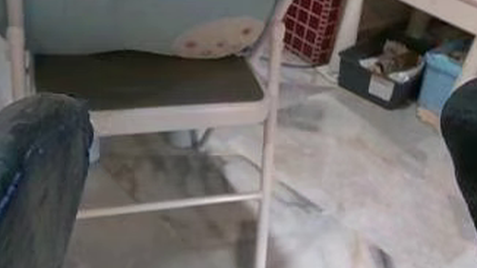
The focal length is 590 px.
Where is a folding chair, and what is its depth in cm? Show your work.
Location: (155, 15)
Endpoints: (6, 41), (279, 85)
Span in pixels = √((279 - 6)² + (85 - 41)²) = 277 px
Actual span ≈ 43.7 cm
Distance = focal length · actual span / span in pixels = 590 · 43.7 / 277 = 93.1 cm
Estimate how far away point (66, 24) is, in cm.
90.1
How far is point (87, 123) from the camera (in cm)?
9.8
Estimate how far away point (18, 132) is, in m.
0.07
